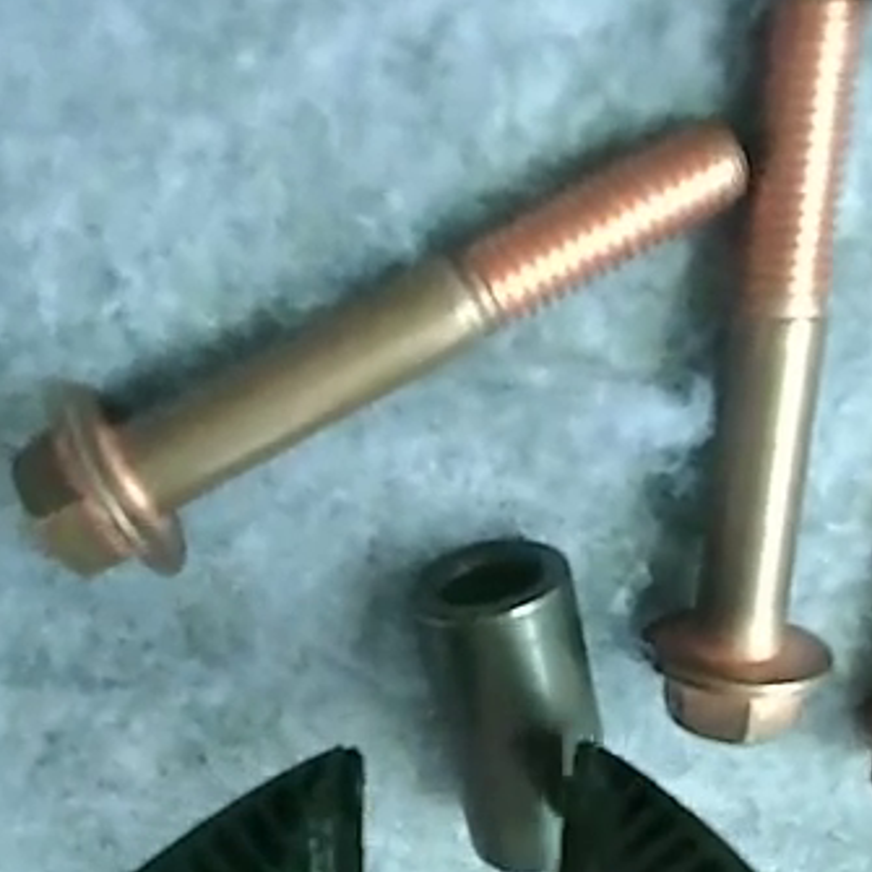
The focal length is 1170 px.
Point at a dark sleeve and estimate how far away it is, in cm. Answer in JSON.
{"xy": [508, 685], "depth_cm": 12.1}
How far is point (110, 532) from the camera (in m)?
0.109
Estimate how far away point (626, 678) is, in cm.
13.8
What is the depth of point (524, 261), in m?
0.110
